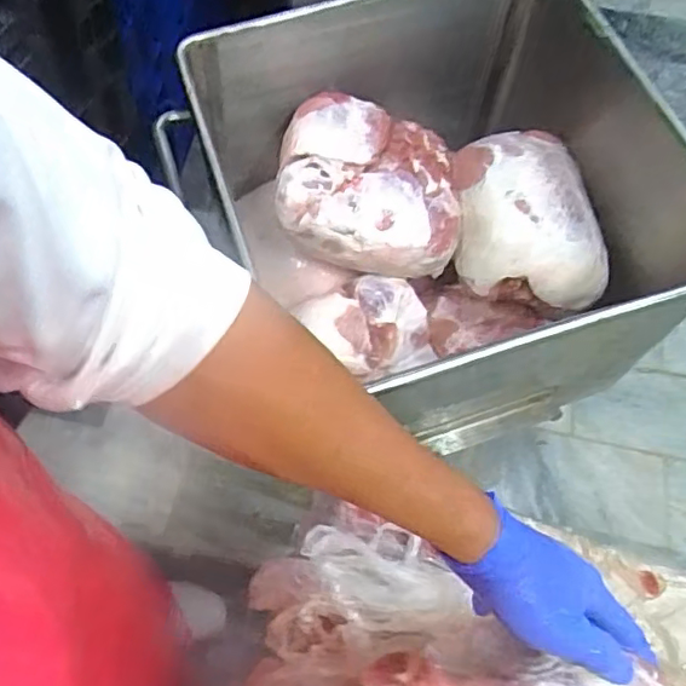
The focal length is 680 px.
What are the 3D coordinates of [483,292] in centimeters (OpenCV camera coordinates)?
(22.7, -8.4, 112.9)

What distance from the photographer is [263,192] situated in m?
1.26

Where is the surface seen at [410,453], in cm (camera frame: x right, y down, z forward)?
(3.8, 6.3, 39.4)

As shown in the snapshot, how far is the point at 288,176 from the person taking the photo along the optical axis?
41.68 inches

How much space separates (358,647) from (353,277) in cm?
72.8

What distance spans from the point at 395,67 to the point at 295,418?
3.143ft

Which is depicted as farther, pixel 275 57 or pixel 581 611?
pixel 275 57

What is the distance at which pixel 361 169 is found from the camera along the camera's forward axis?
1.06 m

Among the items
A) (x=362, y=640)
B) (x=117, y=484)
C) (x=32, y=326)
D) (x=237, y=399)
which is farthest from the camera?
(x=117, y=484)

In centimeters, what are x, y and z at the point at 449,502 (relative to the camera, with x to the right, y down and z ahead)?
(6.1, 9.2, 39.8)

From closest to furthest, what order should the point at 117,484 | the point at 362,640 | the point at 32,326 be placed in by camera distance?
the point at 32,326 → the point at 362,640 → the point at 117,484

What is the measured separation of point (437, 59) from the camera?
1178 millimetres

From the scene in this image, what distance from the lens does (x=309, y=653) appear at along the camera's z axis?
1.899 feet

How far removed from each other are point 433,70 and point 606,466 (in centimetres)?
86.2

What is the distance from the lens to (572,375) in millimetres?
1103

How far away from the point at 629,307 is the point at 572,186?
0.37m

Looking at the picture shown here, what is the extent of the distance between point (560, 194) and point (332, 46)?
433 millimetres

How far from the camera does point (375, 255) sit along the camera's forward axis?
108.2 cm

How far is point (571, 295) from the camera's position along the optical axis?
111.7 cm

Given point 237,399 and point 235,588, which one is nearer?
point 237,399

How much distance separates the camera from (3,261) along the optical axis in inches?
8.58

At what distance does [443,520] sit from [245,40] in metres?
0.89
